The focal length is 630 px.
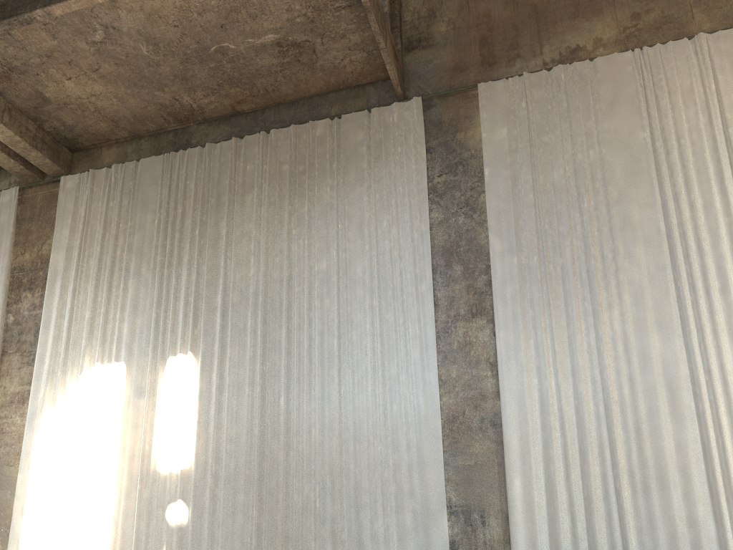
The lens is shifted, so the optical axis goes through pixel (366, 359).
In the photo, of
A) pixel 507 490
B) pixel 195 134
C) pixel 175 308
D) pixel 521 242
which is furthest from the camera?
pixel 195 134

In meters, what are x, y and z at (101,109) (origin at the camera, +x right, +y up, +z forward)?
(-5.14, 4.85, 12.19)

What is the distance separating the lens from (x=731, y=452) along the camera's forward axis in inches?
321

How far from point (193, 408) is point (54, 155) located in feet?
21.3

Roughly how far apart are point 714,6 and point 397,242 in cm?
629

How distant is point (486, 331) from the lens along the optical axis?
9.70 metres

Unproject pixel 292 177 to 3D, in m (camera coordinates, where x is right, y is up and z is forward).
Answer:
(-1.34, 3.30, 11.42)

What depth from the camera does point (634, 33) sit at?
1036cm

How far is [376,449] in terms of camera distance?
9490 mm

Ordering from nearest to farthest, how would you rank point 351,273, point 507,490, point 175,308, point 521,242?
point 507,490, point 521,242, point 351,273, point 175,308

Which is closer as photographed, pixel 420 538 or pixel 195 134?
pixel 420 538

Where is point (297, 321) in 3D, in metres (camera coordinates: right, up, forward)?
(-1.15, 0.65, 10.51)

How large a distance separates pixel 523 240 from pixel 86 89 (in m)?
8.46

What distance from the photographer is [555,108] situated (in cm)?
1020

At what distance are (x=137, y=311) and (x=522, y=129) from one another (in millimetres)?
7474

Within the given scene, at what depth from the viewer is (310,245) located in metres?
10.9

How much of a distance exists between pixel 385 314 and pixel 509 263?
2089 millimetres

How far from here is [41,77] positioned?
11.3m

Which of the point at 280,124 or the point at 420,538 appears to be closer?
the point at 420,538

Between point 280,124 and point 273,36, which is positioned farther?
point 280,124

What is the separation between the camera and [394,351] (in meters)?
9.86

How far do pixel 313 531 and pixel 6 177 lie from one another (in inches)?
419

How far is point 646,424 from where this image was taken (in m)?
8.52
